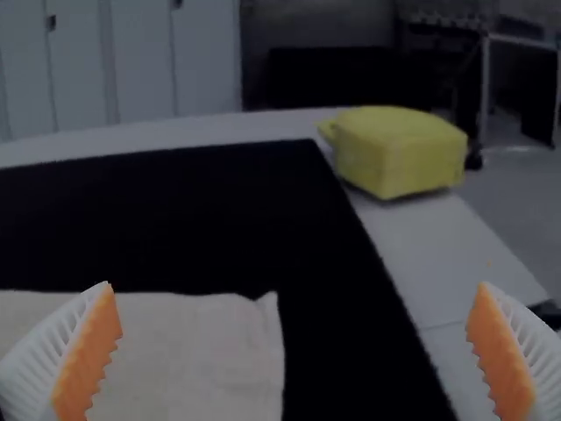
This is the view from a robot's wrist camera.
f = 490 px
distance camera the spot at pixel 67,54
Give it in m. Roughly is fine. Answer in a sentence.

Along the camera's viewing axis, the spot at pixel 67,54 is 3.1 meters out.

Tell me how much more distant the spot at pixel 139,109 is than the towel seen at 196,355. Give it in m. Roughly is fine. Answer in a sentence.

Relative to the camera, the spot at pixel 139,109 is deeper than the towel seen at 196,355 by 3.0 meters.

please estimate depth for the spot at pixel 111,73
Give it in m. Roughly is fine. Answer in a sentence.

The camera depth at the spot at pixel 111,73 is 3.2 meters.

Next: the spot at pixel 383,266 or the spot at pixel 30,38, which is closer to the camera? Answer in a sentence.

Depth-wise, of the spot at pixel 383,266 and the spot at pixel 30,38, the nearer is the spot at pixel 383,266.

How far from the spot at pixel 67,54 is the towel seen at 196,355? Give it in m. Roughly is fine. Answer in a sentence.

The segment joining the towel seen at 196,355 and the spot at pixel 67,54 has a length of 3.4 meters.

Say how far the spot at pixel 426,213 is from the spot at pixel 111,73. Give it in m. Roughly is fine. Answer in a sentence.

Measured point to point, the spot at pixel 426,213 and the spot at pixel 111,73 are 3.1 meters apart.

